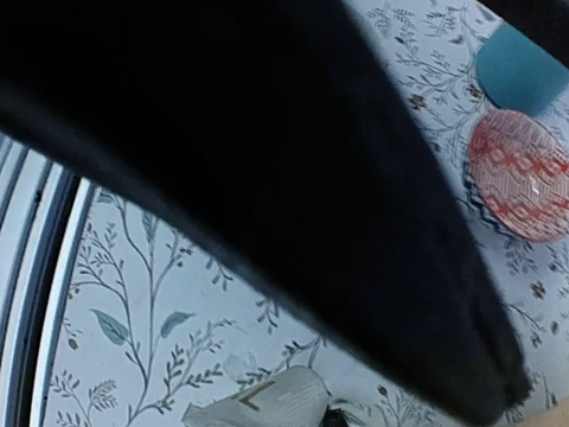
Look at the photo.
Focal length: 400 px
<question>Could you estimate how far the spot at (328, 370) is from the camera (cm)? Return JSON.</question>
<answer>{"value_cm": 26.6}</answer>
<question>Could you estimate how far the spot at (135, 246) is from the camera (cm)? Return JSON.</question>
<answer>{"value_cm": 27.7}</answer>
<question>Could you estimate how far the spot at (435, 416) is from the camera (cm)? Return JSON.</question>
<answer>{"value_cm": 26.2}</answer>
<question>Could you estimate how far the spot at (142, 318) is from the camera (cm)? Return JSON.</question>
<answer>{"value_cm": 26.1}</answer>
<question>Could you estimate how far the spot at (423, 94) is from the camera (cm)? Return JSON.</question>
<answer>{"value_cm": 35.7}</answer>
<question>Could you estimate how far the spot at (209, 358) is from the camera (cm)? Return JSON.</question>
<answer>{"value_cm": 25.9}</answer>
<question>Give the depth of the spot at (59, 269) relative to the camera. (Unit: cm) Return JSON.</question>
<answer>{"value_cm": 26.4}</answer>
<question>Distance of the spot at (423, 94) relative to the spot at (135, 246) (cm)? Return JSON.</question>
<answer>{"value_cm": 28.6}</answer>
